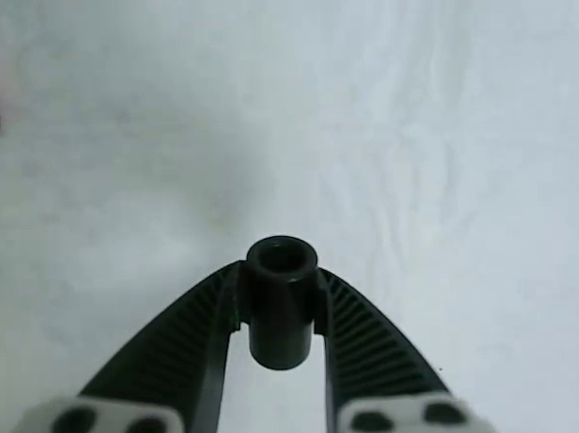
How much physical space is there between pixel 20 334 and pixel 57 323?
1.7 centimetres

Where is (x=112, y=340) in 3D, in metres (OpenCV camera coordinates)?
(-0.071, 0.050, 0.180)

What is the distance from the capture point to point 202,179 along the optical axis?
15.9cm

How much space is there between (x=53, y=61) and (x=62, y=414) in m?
0.120

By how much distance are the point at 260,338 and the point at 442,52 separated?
10.9 centimetres

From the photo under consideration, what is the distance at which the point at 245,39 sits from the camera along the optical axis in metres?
0.144

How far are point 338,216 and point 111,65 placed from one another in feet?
0.305

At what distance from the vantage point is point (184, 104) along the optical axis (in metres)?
0.151

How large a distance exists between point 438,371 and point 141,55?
16.3cm

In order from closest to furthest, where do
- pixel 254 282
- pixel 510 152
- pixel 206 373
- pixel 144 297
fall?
1. pixel 206 373
2. pixel 254 282
3. pixel 510 152
4. pixel 144 297

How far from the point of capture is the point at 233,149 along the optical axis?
6.12 inches

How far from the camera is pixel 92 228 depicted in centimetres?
16.6

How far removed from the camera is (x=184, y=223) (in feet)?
0.540

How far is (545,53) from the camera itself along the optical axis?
0.142m

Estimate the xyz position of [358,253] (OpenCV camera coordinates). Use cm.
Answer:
(2.6, 1.4, 16.5)

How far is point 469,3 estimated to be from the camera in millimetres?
138

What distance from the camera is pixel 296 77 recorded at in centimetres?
14.7

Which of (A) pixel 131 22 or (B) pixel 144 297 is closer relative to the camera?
(A) pixel 131 22

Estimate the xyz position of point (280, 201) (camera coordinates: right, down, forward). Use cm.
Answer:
(-0.3, -0.6, 16.0)

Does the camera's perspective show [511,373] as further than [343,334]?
Yes

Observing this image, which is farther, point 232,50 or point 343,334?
point 232,50

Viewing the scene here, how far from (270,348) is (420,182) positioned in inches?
3.04

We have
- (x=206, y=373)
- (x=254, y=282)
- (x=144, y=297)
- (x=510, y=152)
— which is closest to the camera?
(x=206, y=373)
